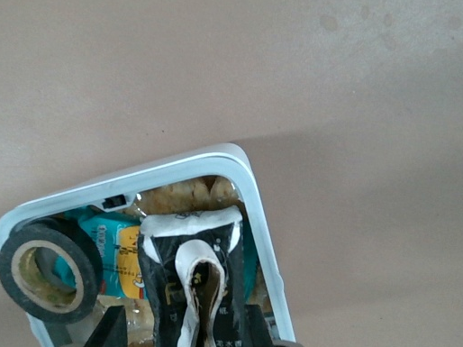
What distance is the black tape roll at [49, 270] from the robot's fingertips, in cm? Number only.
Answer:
8.6
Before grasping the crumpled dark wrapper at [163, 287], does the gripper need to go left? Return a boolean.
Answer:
true
